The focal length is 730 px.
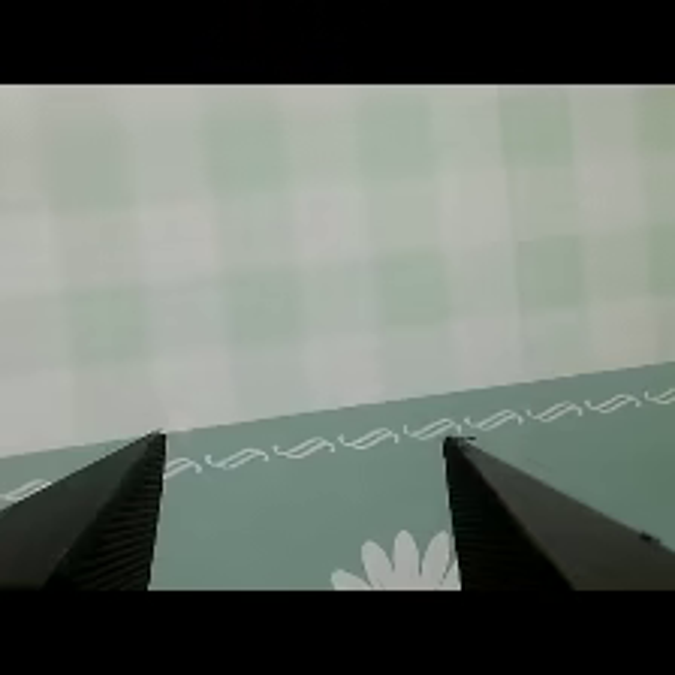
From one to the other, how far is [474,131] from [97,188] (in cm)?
19.8

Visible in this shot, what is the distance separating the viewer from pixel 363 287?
37.8cm

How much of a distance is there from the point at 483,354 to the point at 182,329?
0.524 ft

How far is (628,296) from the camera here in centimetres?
40.2

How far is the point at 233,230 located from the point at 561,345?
188 millimetres

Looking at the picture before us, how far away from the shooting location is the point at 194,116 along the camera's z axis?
14.27 inches

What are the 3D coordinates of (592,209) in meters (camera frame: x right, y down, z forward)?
(0.153, -0.077, 0.397)

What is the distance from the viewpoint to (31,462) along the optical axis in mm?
357

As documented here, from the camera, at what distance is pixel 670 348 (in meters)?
0.41

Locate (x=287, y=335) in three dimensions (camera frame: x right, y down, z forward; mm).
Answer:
(-14, -7, 372)

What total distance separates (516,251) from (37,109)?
0.835 feet

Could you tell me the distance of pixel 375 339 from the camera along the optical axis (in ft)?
1.25

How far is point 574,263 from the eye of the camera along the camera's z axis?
0.40 m

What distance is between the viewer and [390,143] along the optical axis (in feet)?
1.24

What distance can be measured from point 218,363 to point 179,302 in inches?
1.42

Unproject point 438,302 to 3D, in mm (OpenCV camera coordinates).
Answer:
(66, -25, 385)

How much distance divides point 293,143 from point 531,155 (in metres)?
0.13

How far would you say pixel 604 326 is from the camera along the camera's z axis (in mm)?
400
